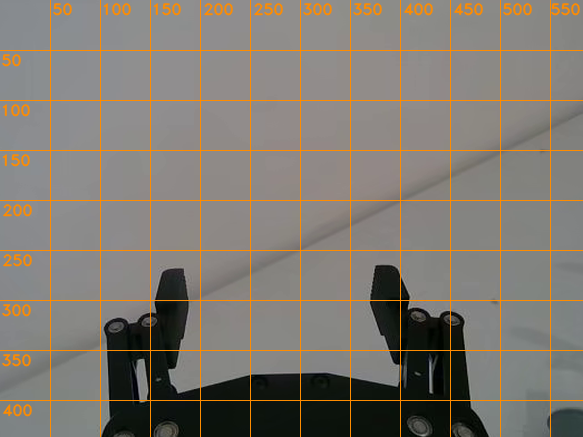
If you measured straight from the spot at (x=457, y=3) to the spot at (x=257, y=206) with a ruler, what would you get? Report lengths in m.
0.243
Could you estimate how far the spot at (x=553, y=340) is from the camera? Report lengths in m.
0.263
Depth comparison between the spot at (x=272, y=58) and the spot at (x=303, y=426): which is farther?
spot at (x=272, y=58)
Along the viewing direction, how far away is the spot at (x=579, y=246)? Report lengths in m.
0.340
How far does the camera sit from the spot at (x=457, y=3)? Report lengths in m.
0.384
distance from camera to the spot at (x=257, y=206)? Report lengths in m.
0.370
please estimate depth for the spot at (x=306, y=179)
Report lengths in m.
0.385
